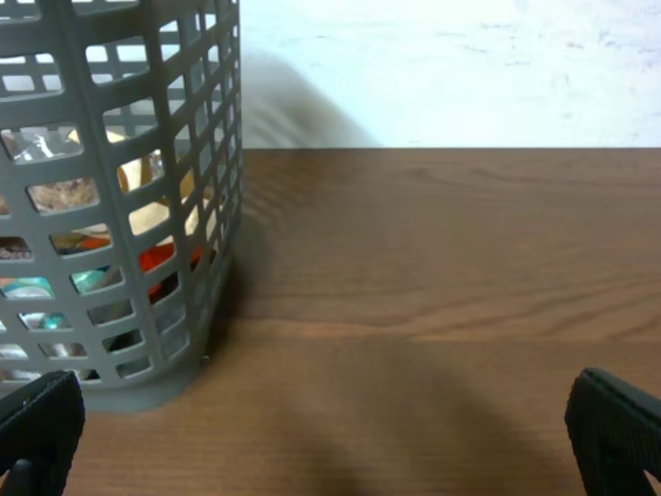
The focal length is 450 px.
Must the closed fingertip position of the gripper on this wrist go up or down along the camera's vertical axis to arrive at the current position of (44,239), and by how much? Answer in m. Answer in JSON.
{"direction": "up", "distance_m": 0.038}

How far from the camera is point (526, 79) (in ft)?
1.853

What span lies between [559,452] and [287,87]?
498 millimetres

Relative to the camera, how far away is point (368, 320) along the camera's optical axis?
13.78 inches

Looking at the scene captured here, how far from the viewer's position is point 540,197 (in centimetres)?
50.3

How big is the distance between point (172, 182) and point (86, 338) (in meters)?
0.092

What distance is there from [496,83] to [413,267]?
31.3 cm

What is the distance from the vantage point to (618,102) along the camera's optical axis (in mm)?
577

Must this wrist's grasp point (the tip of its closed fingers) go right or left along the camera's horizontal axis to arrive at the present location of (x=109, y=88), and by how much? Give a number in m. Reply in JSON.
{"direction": "left", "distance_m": 0.078}

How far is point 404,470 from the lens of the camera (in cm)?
25.2

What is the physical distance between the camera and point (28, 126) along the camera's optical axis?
0.151 m

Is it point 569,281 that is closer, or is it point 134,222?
point 134,222

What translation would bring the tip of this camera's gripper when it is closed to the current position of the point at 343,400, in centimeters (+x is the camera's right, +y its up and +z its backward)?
(0.9, -6.5, -19.6)

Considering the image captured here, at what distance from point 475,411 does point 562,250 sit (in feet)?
0.699

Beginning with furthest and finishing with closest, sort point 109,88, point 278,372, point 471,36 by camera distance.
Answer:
point 471,36 → point 278,372 → point 109,88

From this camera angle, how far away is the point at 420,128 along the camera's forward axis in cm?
60.8

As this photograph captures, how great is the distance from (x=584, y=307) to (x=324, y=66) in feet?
1.332

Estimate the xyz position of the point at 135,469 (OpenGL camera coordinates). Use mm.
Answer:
(-112, -127, -255)

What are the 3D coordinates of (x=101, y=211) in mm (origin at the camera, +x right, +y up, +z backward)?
(-94, 15, -181)

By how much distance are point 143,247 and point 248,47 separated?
0.429 metres

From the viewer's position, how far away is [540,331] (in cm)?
33.7

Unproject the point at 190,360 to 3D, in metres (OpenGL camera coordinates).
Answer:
(-0.091, -0.073, -0.290)

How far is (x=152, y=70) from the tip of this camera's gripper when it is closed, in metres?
0.145

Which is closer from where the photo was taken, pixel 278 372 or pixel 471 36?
pixel 278 372

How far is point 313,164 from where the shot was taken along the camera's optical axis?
1.918 feet

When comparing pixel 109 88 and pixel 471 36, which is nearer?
pixel 109 88

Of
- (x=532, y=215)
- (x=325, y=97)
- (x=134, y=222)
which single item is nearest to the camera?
(x=134, y=222)
